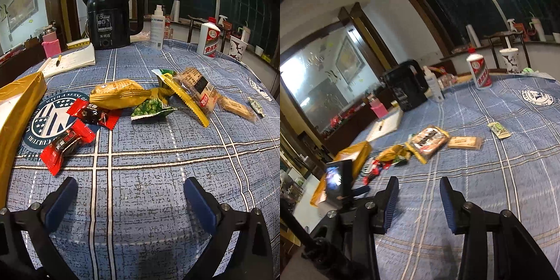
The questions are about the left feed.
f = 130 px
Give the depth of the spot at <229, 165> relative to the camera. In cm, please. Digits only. 12.7
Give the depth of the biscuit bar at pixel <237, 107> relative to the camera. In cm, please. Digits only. 18.3
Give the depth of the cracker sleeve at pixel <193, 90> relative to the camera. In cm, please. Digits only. 15.5
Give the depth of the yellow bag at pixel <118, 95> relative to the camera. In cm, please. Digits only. 13.4
